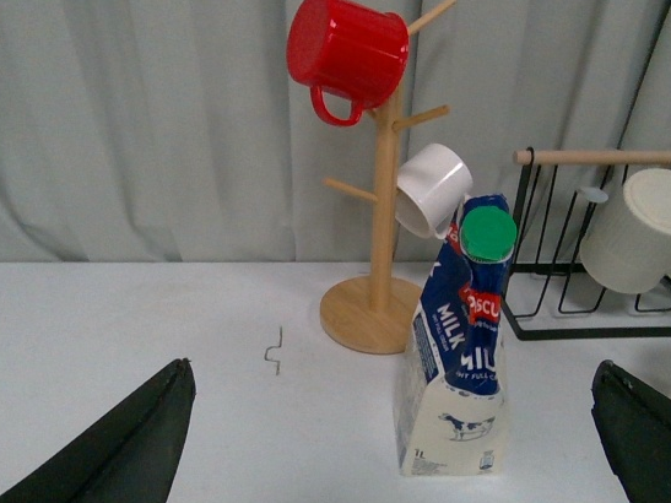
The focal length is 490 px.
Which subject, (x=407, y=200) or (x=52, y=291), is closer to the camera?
(x=407, y=200)

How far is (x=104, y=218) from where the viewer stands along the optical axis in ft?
1.886

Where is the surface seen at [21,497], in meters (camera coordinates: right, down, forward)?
(-0.041, 0.032, 0.063)

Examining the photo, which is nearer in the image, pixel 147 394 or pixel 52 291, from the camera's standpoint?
pixel 147 394

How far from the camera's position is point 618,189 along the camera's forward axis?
424 millimetres

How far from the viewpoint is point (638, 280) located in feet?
1.457

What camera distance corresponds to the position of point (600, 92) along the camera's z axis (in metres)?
0.484

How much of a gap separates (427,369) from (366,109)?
20.5cm

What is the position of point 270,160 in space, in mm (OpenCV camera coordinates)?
(-70, -98, 531)

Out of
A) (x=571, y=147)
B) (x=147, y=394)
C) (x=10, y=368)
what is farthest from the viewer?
(x=571, y=147)

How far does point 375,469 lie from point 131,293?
35.3 cm

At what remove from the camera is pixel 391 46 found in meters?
0.357

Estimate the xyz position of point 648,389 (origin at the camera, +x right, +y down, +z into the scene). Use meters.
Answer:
(0.057, 0.025, 0.088)

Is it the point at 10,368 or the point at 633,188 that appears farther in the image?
the point at 10,368

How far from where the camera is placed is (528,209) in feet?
1.678

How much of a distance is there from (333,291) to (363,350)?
93 mm

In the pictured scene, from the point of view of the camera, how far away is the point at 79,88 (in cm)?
48.1

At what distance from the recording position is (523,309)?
0.530m

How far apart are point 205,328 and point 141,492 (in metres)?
0.447

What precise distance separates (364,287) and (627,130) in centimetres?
32.7

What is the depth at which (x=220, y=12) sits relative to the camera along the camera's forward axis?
44.7 centimetres

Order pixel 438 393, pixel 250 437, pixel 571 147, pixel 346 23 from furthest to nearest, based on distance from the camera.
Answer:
1. pixel 571 147
2. pixel 250 437
3. pixel 346 23
4. pixel 438 393

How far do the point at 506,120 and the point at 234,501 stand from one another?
0.426 meters
